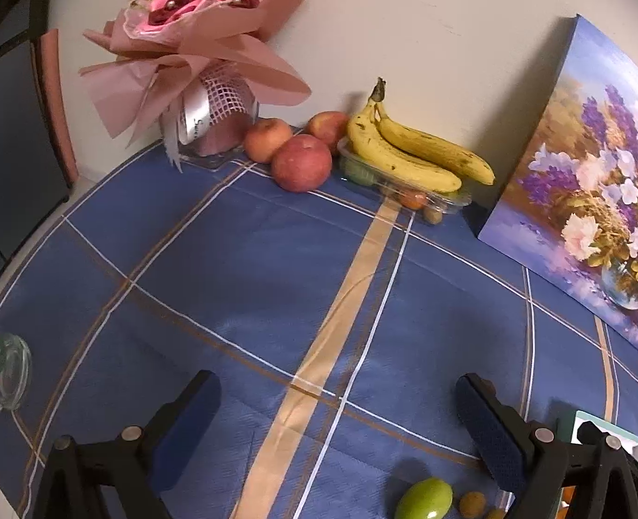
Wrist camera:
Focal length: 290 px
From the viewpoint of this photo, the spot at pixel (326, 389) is 0.215 m away.
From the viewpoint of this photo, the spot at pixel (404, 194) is 0.366 m away.
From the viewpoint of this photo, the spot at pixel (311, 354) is 0.234 m away.
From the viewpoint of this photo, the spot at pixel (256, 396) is 0.204 m away.
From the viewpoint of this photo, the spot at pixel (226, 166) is 0.384 m away.
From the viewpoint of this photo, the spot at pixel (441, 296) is 0.291 m away.
